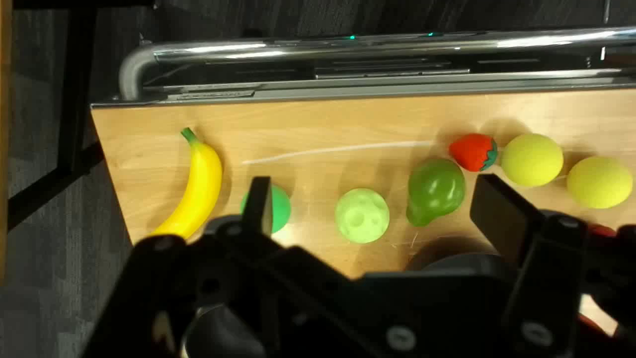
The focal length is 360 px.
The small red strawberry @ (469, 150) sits 0.402 meters from the camera.
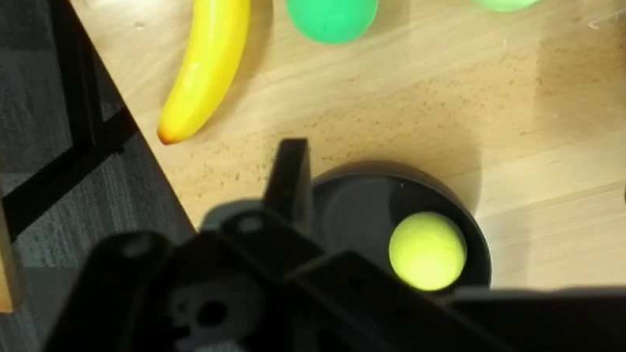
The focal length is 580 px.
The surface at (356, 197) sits 0.445 meters from the camera.
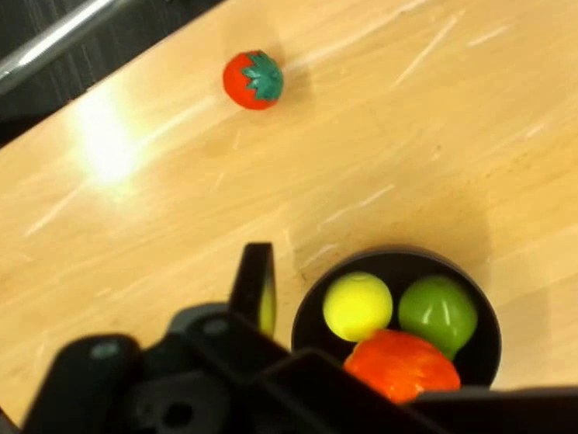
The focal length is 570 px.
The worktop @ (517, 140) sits 0.441 meters from the camera.
